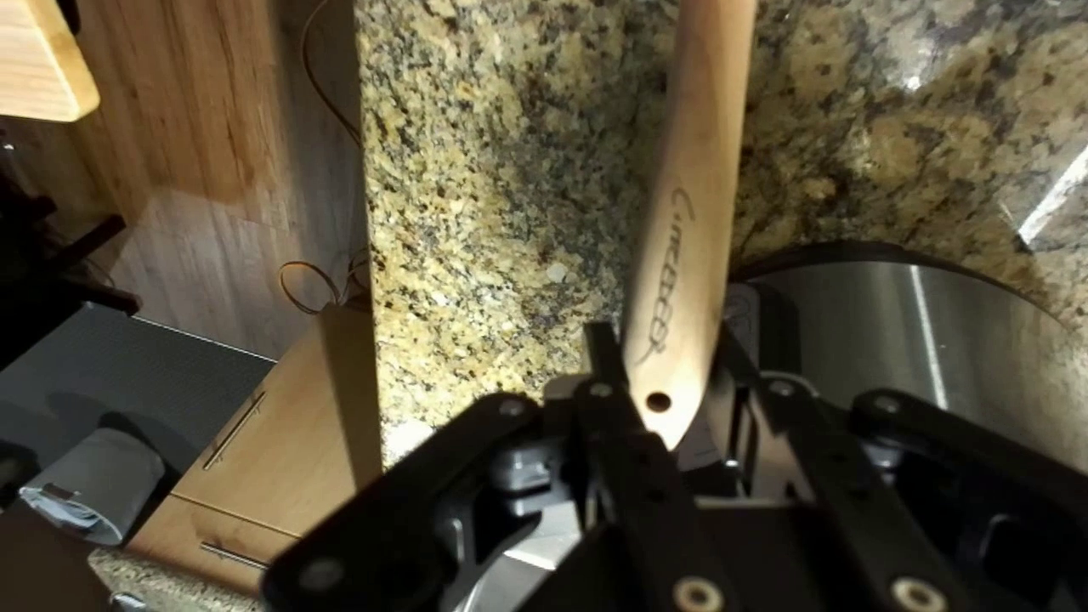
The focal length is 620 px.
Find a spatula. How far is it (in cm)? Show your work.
Location: (693, 220)
Edge pixels: (648, 213), (732, 228)
Span in pixels = √((732 − 648)² + (228 − 213)²) = 85 px
Actual span ≈ 2.1 cm
Depth = focal length × actual span / span in pixels = 620 × 2.1 / 85 = 15.3 cm
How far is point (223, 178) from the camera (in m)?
1.61
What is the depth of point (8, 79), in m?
0.37
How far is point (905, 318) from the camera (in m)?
0.26
